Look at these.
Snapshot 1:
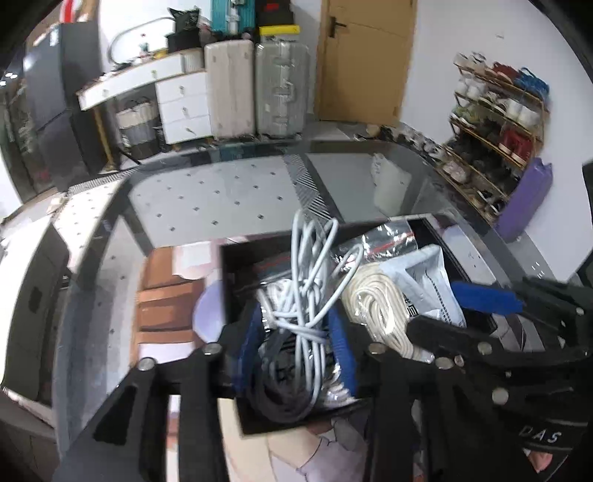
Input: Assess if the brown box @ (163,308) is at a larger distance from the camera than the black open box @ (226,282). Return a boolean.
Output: True
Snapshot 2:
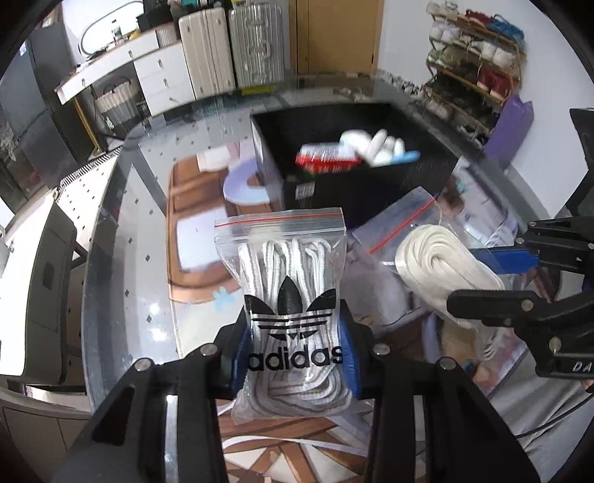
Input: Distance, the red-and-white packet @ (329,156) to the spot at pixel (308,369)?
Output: Approx. 177 millimeters
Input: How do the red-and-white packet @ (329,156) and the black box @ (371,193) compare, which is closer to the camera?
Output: The black box
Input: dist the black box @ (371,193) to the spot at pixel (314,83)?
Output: Approx. 492 millimeters
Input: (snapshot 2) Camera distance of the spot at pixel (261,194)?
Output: Approx. 227 millimeters
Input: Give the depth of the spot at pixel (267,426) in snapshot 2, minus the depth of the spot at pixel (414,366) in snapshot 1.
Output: 54 millimeters
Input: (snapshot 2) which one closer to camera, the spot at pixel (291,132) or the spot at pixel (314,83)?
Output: The spot at pixel (291,132)
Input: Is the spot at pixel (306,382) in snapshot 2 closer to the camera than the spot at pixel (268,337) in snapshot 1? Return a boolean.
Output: True
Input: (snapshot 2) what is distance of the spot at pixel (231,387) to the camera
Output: Approx. 63 millimeters
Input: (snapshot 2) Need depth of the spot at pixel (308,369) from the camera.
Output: Approx. 87 millimeters
